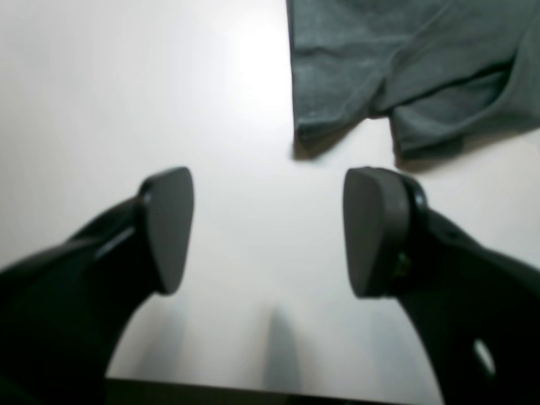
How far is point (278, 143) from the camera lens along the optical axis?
0.704ft

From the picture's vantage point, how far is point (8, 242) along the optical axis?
19.4cm

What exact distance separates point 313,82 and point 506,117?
5.19 inches

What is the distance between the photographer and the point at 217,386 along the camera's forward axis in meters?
0.19

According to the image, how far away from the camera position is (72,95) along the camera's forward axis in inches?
8.27

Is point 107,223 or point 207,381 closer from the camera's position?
point 107,223

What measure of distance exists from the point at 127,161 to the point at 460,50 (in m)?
0.24

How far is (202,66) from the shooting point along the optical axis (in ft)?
0.72

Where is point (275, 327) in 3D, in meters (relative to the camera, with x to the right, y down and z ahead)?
(0.003, 0.081, 0.197)

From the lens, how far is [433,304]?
7.5 centimetres

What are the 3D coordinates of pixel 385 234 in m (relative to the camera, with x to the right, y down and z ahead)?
(0.029, 0.008, 0.077)

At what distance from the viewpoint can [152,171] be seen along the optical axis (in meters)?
0.21

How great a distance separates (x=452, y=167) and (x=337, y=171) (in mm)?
86

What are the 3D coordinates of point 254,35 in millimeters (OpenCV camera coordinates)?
(-11, -123, 226)

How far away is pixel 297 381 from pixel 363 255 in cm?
14.3

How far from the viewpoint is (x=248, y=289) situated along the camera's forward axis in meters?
0.20

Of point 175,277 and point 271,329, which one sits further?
point 271,329

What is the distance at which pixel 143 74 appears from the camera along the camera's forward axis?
0.707ft

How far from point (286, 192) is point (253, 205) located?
0.02 metres

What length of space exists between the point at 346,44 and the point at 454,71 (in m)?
0.08
